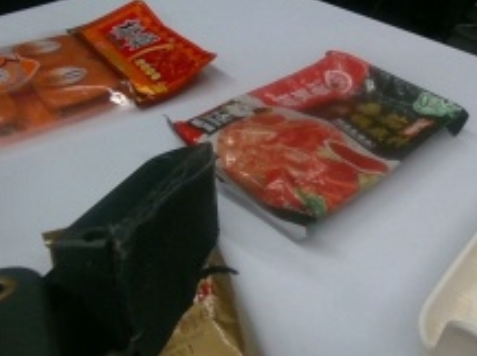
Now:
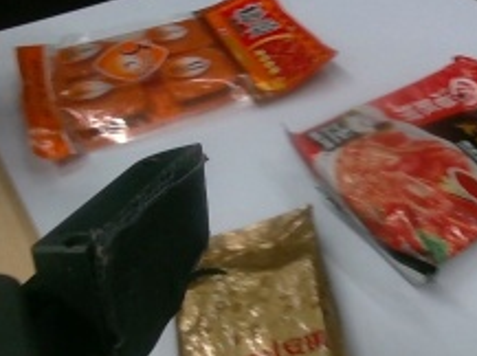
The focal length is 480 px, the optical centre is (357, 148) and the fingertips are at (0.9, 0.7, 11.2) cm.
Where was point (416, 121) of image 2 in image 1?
[293, 107]
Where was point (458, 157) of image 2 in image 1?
[332, 131]
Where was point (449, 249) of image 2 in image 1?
[326, 203]
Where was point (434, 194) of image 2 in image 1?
[310, 159]
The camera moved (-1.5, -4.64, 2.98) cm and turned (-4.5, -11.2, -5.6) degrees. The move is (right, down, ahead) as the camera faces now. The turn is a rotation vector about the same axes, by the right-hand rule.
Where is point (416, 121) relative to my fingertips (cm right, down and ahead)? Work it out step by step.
In image 1: (293, 107)
Lens distortion: small
Without the rotation = (293, 107) rotated by (4.5, 11.2, 5.6) degrees = (393, 67)
Disparity in y = 67 - 121 = -54 px
Pixels from centre = 67 - 148 = -81 px
Depth = (focal length * move down - pixels from centre * move ahead) / disparity = (480 * (-4.64) - (-81) * 2.98) / (-54) = (-2227.2 - (-241.38)) / (-54) = -1985.82 / (-54) = 36.8 cm
Right of the camera = (x - centre x) * depth / focal length = (416 - 357) * 36.8 / 480 = 4.5 cm
Down from the camera = (y - centre y) * depth / focal length = (121 - 148) * 36.8 / 480 = -2.1 cm
Offset = (right, down, depth) - fingertips = (4.5, -2.1, 36.8) - (0.9, 0.7, 11.2) = (3.6, -2.8, 25.6) cm
Between the fingers? no
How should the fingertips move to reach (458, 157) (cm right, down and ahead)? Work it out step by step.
In image 1: (332, 131)
Lens distortion: small
Without the rotation = (332, 131) rotated by (4.5, 11.2, 5.6) degrees = (430, 95)
Disparity in y = 95 - 157 = -62 px
Pixels from centre = 95 - 148 = -53 px
Depth = (focal length * move down - pixels from centre * move ahead) / disparity = (480 * (-4.64) - (-53) * 2.98) / (-62) = (-2227.2 - (-157.94)) / (-62) = -2069.26 / (-62) = 33.4 cm
Right of the camera = (x - centre x) * depth / focal length = (458 - 357) * 33.4 / 480 = 7.0 cm
Down from the camera = (y - centre y) * depth / focal length = (157 - 148) * 33.4 / 480 = 0.6 cm
Offset = (right, down, depth) - fingertips = (7.0, 0.6, 33.4) - (0.9, 0.7, 11.2) = (6.1, -0.1, 22.2) cm
Between the fingers? no
